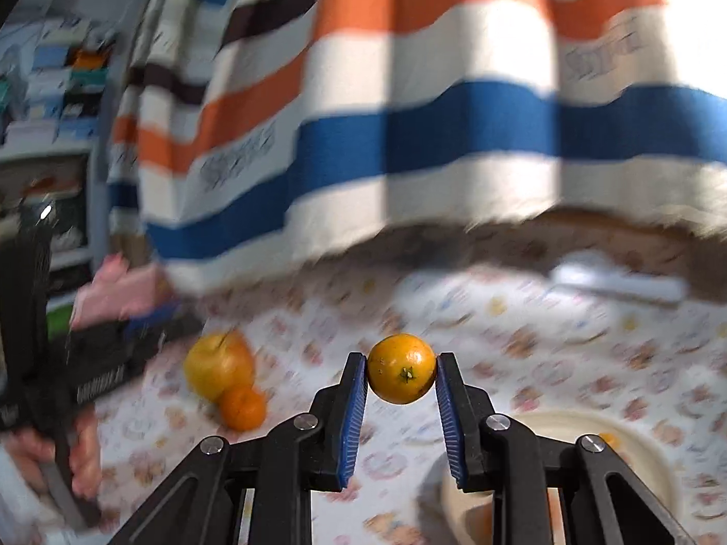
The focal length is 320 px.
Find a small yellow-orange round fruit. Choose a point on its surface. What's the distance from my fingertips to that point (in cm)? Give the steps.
Where the fingertips would meet: at (403, 367), depth ≈ 12.9 cm
Small yellow-orange round fruit: at (402, 361), depth ≈ 11.2 cm
Forward = object depth - fingertip depth = 11.2 - 12.9 = -1.7 cm
Right of the fingertips ≈ -0.1 cm
Down from the fingertips ≈ -0.7 cm
Straight-line distance = sqrt(forward^2 + right^2 + down^2) = sqrt((-1.7)^2 + (-0.1)^2 + (-0.7)^2) = 1.8 cm
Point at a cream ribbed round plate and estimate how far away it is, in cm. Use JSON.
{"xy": [468, 514], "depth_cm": 17.7}
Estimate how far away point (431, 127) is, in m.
0.24
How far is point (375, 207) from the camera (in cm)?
26.3
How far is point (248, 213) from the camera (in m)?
0.33
